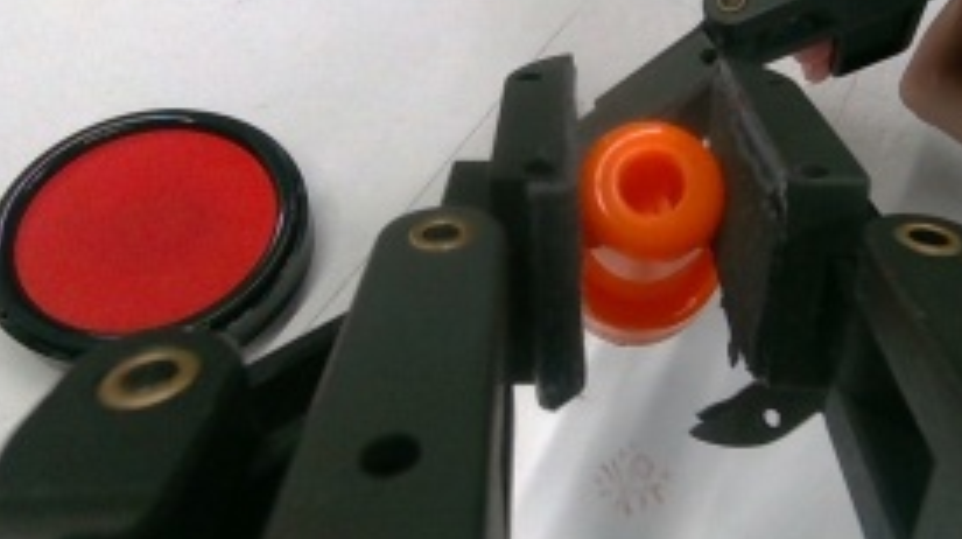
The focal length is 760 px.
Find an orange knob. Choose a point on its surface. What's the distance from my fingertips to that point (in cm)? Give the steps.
Where the fingertips would meet: at (624, 163), depth: about 10.8 cm
Orange knob: at (648, 169), depth: about 10.5 cm
Ahead = object depth - fingertip depth = 10.5 - 10.8 = -0.3 cm
Right of the fingertips: about 0.3 cm
Down from the fingertips: about 0.1 cm
Distance = sqrt(ahead^2 + right^2 + down^2) = sqrt((-0.3)^2 + 0.3^2 + 0.1^2) = 0.4 cm
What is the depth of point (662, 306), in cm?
11.1
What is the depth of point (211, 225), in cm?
17.6
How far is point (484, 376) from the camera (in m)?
0.061
